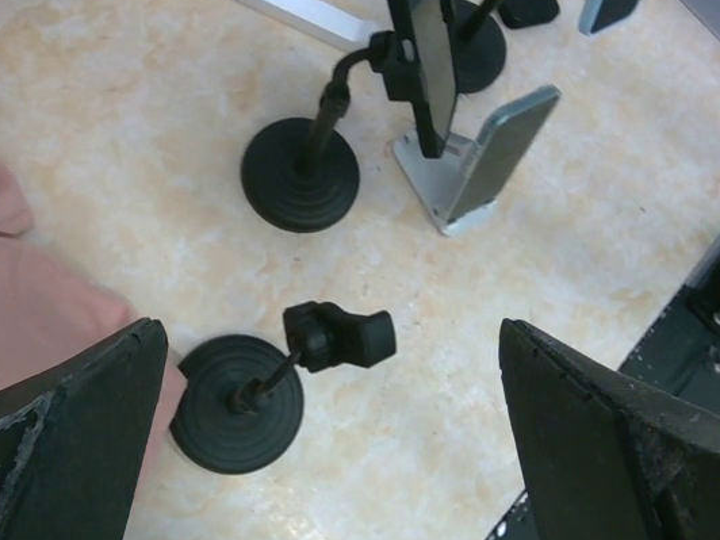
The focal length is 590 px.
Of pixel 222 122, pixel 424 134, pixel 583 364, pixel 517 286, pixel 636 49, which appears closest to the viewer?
pixel 583 364

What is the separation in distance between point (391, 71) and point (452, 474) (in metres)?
0.351

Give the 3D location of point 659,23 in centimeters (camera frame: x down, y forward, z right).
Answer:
(-30.7, 73.8, 37.3)

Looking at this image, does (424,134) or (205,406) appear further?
(205,406)

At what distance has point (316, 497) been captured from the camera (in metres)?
0.484

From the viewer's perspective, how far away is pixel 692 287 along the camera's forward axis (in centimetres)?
64.3

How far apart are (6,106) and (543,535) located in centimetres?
54.6

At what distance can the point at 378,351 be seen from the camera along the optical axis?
0.306 m

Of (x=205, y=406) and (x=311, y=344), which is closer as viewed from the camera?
(x=311, y=344)

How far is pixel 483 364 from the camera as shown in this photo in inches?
21.86

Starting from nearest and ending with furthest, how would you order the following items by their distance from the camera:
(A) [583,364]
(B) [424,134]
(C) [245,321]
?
1. (A) [583,364]
2. (B) [424,134]
3. (C) [245,321]

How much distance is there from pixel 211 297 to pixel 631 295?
1.400ft

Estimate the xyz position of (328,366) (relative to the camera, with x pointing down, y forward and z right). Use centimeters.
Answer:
(5.2, 31.8, -1.8)

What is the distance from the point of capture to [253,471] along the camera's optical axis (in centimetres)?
47.5

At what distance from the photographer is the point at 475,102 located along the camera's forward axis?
0.630 meters

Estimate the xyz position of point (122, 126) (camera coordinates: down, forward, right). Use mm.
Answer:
(-130, 517, -216)

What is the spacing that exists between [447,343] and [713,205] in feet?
1.235

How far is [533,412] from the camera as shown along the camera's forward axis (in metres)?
0.128

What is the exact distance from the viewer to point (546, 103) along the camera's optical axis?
1.484ft

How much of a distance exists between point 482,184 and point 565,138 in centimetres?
18.7

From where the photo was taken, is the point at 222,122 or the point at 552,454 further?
the point at 222,122

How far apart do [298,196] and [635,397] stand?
452 millimetres

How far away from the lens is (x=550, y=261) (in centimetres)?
60.4
